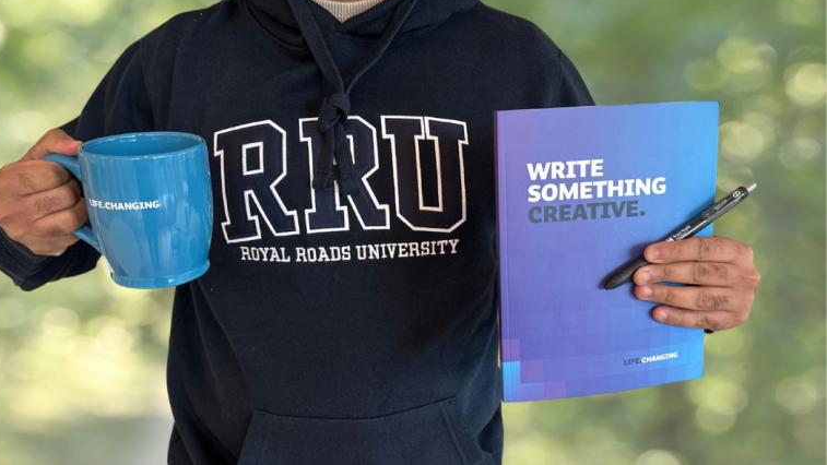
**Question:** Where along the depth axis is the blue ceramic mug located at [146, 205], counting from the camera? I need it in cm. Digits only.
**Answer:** 99.4

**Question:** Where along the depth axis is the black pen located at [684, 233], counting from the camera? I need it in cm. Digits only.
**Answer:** 107.4

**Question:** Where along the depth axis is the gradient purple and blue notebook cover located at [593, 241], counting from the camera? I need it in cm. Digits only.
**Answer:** 107.1

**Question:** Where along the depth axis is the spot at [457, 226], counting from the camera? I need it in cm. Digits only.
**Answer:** 118.4

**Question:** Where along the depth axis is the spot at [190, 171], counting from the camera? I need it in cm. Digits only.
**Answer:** 100.7

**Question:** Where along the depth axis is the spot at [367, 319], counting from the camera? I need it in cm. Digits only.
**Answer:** 116.8

